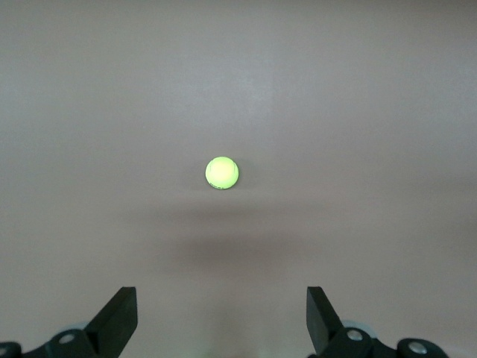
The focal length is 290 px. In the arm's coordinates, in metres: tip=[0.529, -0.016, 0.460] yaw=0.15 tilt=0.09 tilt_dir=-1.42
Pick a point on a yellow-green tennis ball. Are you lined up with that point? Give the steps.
Yellow-green tennis ball: pixel (222, 169)
Where the gripper would land: (235, 175)
Gap right in the image ≈ -0.026 m
Gap up in the image ≈ 0.012 m
Image right, in the arm's axes = (cos(yaw), sin(yaw)) = (cos(0.15), sin(0.15)) = (0.989, 0.149)
Image up, in the arm's axes = (-sin(yaw), cos(yaw)) = (-0.149, 0.989)
Move = gap right × image right + gap up × image up = -0.026 × (0.989, 0.149) + 0.012 × (-0.149, 0.989) = (-0.028, 0.008) m
New position = tip + move = (0.529, -0.016) + (-0.028, 0.008) = (0.501, -0.008) m
Length of the move = √((-0.028)² + 0.008²) = 0.029 m
Lined up (within 0.02 m)? 0.029 ≥ 0.02, so no
